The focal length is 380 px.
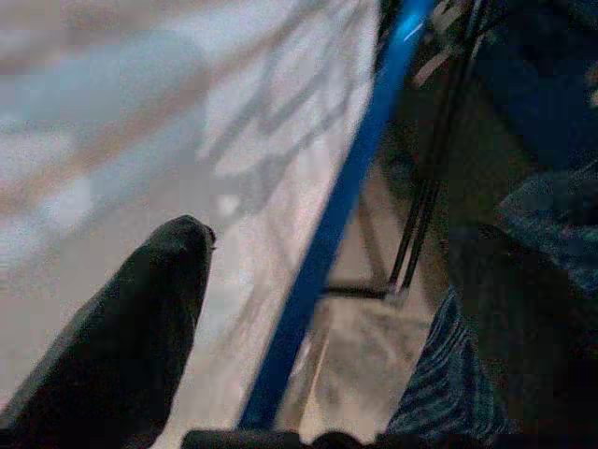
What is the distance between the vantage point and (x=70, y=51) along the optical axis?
0.109 meters

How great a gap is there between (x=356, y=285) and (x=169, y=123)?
76.7 centimetres

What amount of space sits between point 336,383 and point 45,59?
0.756m

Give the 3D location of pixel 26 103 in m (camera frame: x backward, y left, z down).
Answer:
(-0.107, 0.077, -0.033)

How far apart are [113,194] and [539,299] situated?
0.477 feet

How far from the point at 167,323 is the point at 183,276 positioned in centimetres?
1.1

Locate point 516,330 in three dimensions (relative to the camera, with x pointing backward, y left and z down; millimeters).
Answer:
(-72, -42, 21)

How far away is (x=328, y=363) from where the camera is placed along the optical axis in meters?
0.772

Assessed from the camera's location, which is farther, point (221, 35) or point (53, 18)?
point (221, 35)

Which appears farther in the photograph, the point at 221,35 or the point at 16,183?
the point at 221,35

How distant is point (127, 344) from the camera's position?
6.2 cm

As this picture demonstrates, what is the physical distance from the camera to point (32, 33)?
3.94 inches

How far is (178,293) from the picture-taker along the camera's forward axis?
7.6 cm

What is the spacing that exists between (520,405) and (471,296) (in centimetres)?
2.5

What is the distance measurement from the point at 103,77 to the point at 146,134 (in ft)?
0.096

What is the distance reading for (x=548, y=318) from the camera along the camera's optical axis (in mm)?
65

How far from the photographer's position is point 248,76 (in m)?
0.185

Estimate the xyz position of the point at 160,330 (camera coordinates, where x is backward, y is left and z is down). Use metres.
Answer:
(-0.069, 0.025, 0.020)

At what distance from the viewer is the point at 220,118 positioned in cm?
18.0

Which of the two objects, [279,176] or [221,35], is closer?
[221,35]

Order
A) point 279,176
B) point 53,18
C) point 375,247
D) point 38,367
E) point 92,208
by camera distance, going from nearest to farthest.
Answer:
point 38,367 → point 53,18 → point 92,208 → point 279,176 → point 375,247

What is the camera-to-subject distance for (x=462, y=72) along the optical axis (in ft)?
2.162

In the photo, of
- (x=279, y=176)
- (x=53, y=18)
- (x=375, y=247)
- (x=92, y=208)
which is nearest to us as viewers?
(x=53, y=18)
